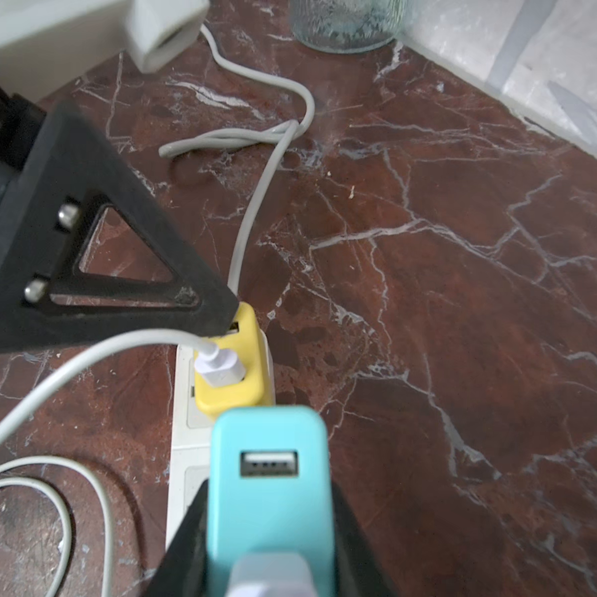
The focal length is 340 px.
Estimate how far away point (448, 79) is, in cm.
30.3
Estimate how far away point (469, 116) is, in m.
0.279
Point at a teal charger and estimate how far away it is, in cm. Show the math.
Position in the image: (270, 473)
Edges: (208, 502), (331, 502)
Size in pixels = 331 - 208 = 123 px
Real size ≈ 2.5 cm
Depth = focal length * real size / size in pixels = 340 * 2.5 / 123 = 6.9 cm
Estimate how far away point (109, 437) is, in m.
0.193
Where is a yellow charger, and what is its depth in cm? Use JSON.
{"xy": [253, 392], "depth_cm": 12.5}
